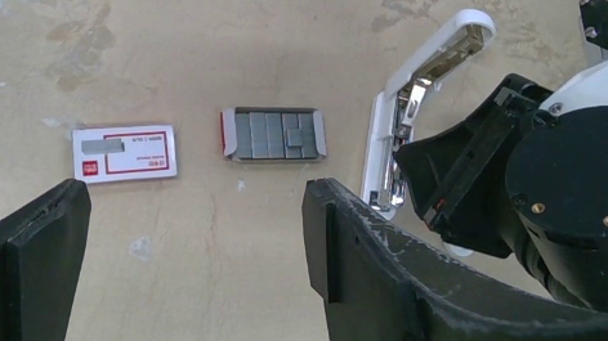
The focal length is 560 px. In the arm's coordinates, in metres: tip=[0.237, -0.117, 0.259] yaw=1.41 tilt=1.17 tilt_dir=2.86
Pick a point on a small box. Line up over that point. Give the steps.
Small box: pixel (120, 153)
Where the gripper would land: (116, 244)
Gap right in the image: about -0.002 m
Gap up in the image: about 0.058 m
Image right, in the arm's axes = (cos(yaw), sin(yaw)) = (cos(1.41), sin(1.41)) = (0.160, 0.987)
Image up, in the arm's axes = (-sin(yaw), cos(yaw)) = (-0.987, 0.160)
Move = gap right * image right + gap up * image up = -0.002 * (0.160, 0.987) + 0.058 * (-0.987, 0.160) = (-0.058, 0.007) m
Target = tip + move = (0.237, -0.117) + (-0.058, 0.007) = (0.179, -0.110) m
Distance to move = sqrt((-0.058)^2 + 0.007^2) = 0.058 m
Lined up before moving (within 0.02 m)? 0.058 >= 0.02, so no
